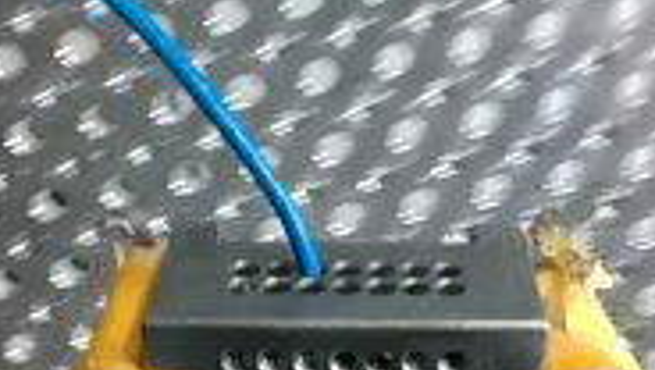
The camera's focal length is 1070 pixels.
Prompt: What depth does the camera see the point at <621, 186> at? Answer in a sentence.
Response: The distance between the lens and the point at <621, 186> is 0.312 m.

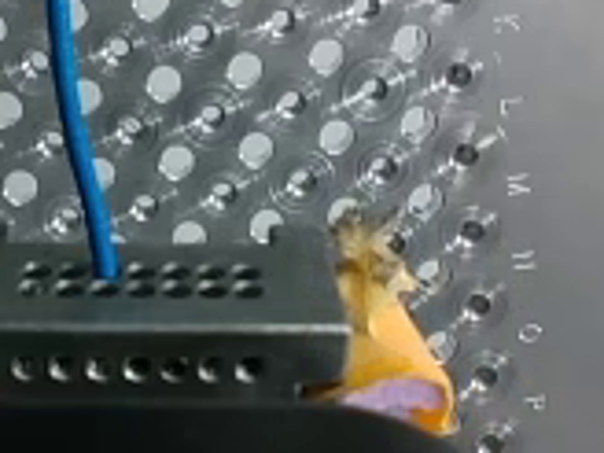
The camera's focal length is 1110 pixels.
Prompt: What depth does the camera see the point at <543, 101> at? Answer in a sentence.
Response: The distance between the lens and the point at <543, 101> is 0.309 m.

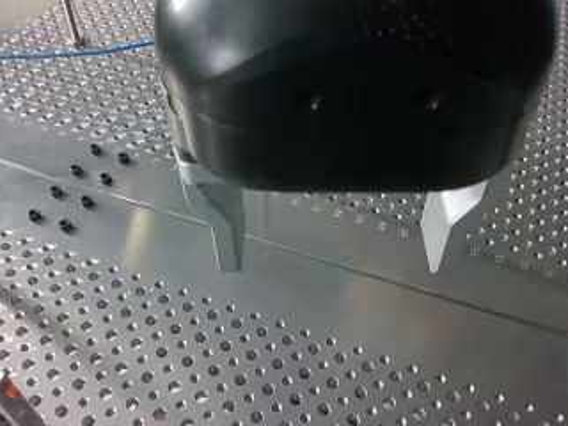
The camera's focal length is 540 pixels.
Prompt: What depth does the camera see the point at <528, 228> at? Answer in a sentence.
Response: The distance between the lens and the point at <528, 228> is 0.472 m.

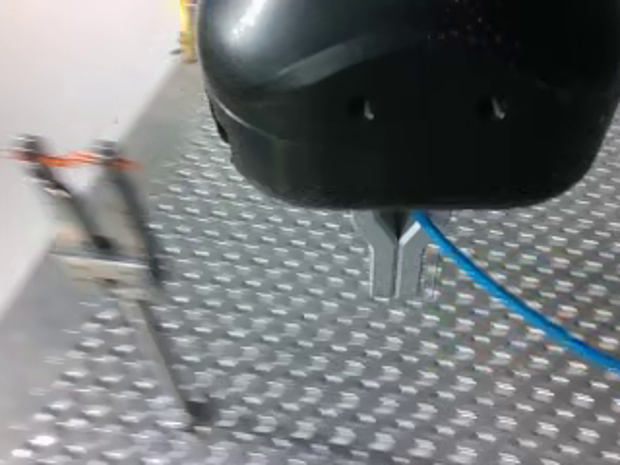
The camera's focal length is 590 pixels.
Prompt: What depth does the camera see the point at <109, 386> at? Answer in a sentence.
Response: The distance between the lens and the point at <109, 386> is 0.324 m.

